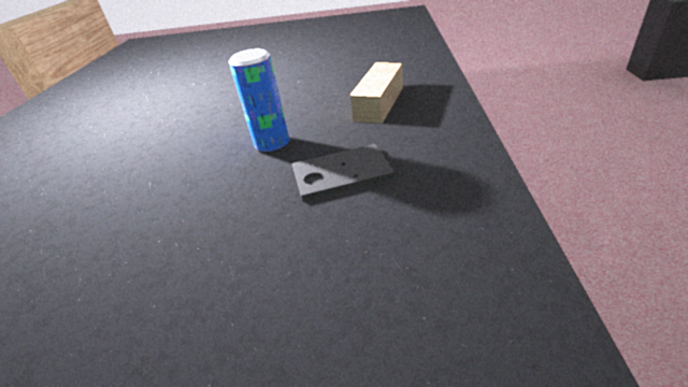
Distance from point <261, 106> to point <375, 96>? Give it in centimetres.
17

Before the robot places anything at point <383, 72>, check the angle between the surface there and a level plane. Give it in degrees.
0

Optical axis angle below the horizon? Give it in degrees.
38

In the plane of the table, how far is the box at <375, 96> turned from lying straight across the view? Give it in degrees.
70

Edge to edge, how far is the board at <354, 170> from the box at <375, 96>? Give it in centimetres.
7

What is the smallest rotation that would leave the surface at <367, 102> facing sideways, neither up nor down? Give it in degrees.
0

